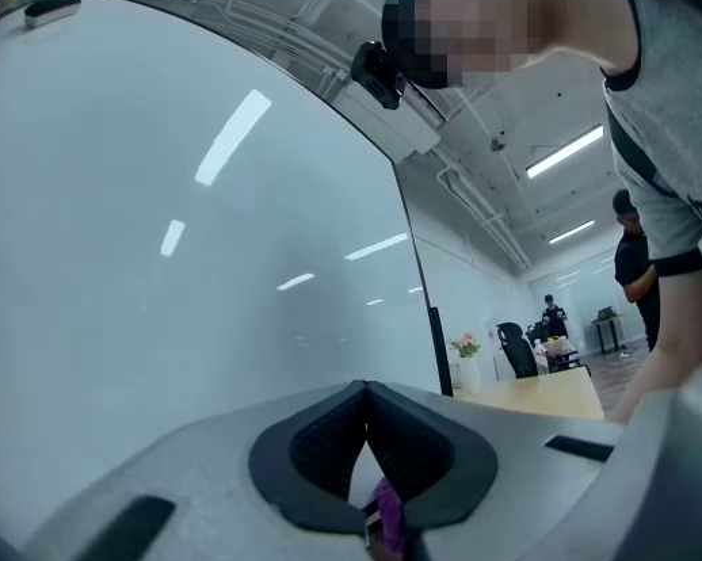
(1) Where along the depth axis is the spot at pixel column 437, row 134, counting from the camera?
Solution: ~158.6 cm
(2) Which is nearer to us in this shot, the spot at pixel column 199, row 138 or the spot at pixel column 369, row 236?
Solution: the spot at pixel column 199, row 138
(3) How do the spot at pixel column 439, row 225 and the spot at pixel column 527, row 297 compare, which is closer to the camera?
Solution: the spot at pixel column 439, row 225
